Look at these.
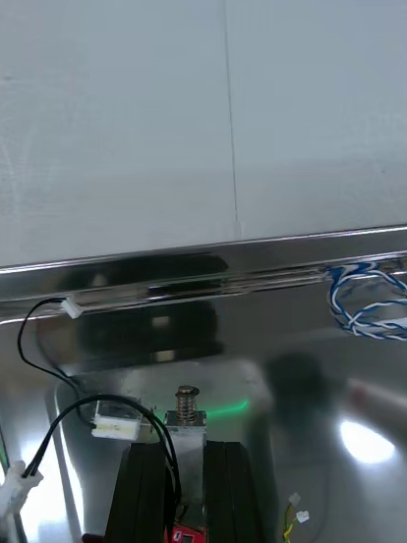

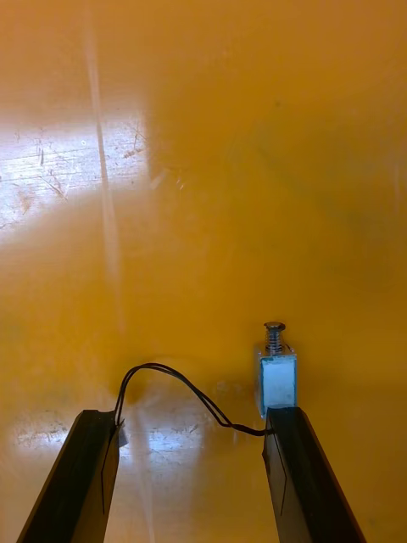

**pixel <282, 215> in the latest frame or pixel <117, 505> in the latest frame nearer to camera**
Should be pixel <282, 215> in the latest frame.

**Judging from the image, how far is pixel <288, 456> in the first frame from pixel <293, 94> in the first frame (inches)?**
Roughly 7 in in a straight line.

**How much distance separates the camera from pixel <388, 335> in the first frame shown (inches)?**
Roughly 8 in from the viewpoint.

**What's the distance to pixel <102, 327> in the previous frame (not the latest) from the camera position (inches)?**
Its depth is about 7 in.

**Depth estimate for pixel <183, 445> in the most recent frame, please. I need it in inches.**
5 in from the camera.

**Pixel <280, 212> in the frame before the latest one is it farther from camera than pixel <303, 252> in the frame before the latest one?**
yes

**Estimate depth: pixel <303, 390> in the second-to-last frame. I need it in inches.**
It's about 8 in away.

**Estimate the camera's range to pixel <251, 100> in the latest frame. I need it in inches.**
Close to 4 in.

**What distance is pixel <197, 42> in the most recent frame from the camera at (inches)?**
Maybe 4 in.

